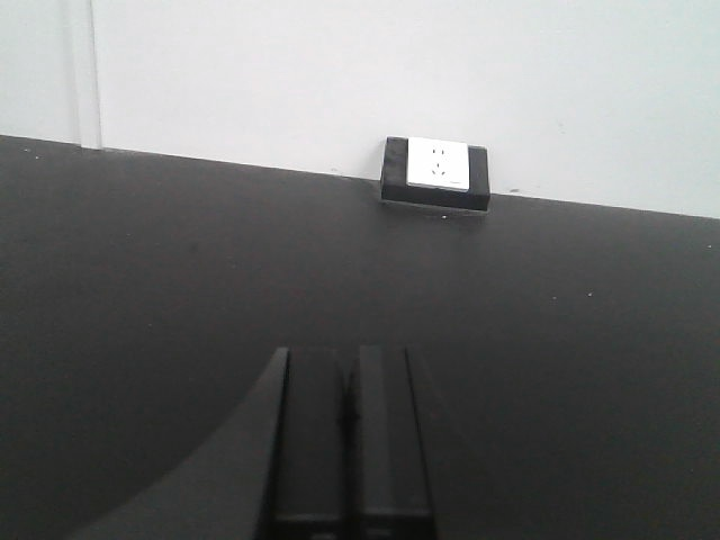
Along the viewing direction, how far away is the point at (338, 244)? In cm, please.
60.9 centimetres or so.

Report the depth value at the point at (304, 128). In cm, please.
About 81.9 centimetres from the camera.

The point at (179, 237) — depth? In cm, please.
Depth: 57.9 centimetres.

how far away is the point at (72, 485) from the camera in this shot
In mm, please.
About 292 millimetres.

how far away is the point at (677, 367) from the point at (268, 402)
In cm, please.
Best guess: 47.0 centimetres.

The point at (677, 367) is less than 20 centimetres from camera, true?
no

